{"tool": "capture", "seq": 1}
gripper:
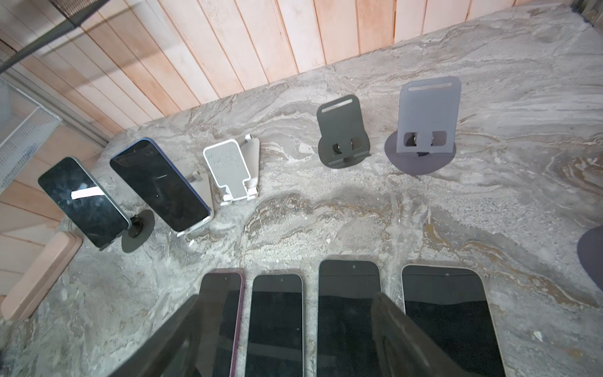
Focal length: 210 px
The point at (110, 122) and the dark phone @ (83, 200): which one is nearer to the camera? The dark phone @ (83, 200).
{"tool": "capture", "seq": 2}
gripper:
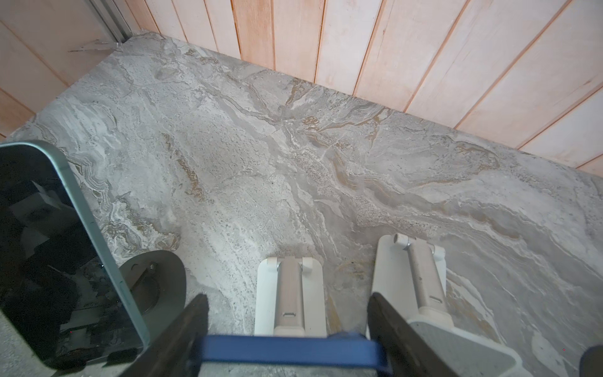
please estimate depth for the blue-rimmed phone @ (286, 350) 6.9 cm.
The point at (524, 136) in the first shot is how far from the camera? 26.0 cm.
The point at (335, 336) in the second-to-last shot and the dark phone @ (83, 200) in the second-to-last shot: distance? 43.8 cm.
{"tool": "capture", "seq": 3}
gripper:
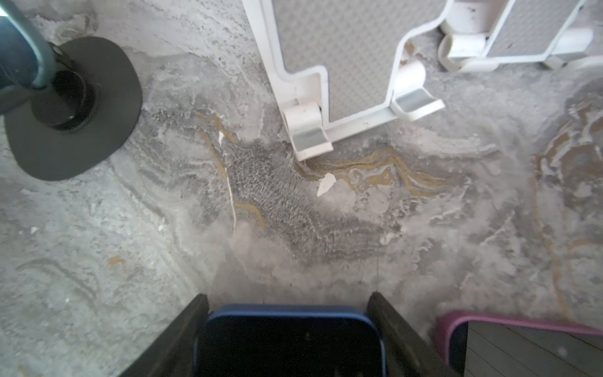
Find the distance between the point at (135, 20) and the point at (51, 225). 12.4 cm.
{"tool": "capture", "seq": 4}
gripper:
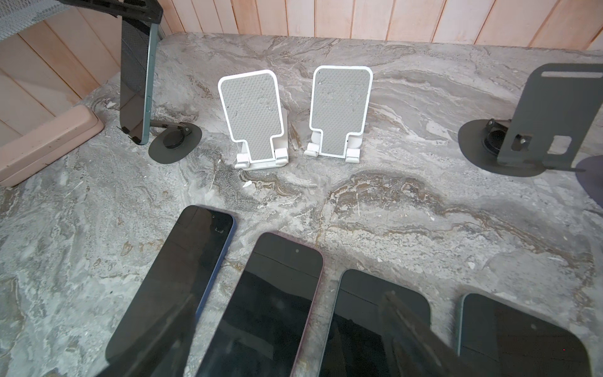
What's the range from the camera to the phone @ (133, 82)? 26.3 cm.
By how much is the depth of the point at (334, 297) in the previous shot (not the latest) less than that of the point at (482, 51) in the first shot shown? 24.4 cm.
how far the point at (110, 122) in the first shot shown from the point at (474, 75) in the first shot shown 93.5 cm.
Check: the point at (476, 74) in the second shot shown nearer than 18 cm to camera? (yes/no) No.
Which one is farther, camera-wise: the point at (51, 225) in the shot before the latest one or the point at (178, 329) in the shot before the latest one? The point at (51, 225) in the shot before the latest one.
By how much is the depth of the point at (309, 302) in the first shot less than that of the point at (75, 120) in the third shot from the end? 6.4 cm.
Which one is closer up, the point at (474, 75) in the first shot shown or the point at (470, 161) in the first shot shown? The point at (470, 161) in the first shot shown.
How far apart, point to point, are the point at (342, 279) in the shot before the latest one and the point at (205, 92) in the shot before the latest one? 12.0 cm.
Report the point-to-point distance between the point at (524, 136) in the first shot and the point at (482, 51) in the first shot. 17.1 cm.
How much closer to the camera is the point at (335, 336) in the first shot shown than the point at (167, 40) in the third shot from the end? 17.7 cm.
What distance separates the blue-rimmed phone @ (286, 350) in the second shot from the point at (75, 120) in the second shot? 43.5 cm.
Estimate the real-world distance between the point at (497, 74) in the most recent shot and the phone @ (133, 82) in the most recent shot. 50.7 cm.
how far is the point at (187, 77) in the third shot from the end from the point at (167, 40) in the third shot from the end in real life 11.9 cm.
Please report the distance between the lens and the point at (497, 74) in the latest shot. 31.3 cm.
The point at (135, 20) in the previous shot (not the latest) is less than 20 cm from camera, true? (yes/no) Yes.
